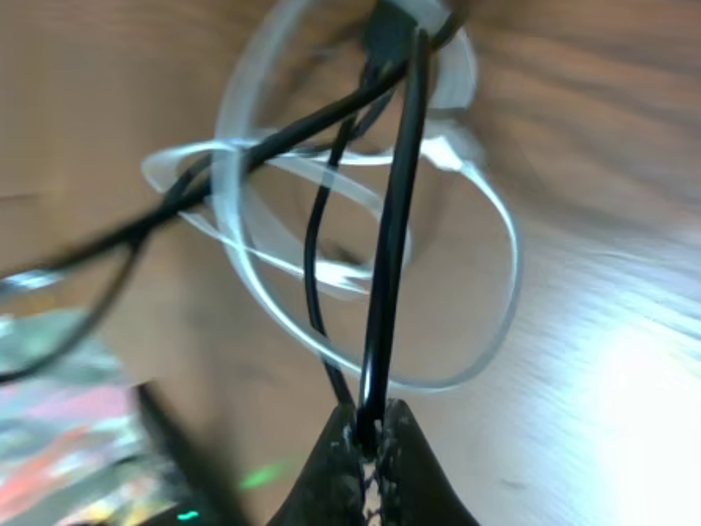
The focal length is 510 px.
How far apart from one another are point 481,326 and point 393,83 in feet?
0.34

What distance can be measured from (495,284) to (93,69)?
0.50 meters

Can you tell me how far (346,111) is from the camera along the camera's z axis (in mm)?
219

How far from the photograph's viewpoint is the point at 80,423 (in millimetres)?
1034

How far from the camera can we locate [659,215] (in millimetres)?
145

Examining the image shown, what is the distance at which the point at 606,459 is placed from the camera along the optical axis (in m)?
0.17

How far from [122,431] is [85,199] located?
2.116 feet

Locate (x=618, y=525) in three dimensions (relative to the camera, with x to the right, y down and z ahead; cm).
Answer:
(9.5, 9.3, 17.6)

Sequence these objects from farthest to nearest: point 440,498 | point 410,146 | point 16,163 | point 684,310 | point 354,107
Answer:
1. point 16,163
2. point 354,107
3. point 684,310
4. point 410,146
5. point 440,498

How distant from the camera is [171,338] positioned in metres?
0.52

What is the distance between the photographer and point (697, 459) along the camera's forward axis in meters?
0.15

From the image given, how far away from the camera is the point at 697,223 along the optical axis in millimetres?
137

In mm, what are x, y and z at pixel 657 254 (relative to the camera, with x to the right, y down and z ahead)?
(91, -3, 147)

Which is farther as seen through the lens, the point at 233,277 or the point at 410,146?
the point at 233,277

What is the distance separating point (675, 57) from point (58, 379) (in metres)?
1.08

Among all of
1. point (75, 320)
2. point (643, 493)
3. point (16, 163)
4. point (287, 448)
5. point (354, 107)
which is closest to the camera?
point (643, 493)

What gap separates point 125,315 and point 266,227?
41.1 cm

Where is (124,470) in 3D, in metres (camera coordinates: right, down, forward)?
(-0.514, 0.472, 1.153)

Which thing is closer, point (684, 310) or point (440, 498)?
point (440, 498)

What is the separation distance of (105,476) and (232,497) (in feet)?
2.66

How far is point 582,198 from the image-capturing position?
0.16 m

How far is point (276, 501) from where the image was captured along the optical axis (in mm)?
407

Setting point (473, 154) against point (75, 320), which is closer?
point (473, 154)
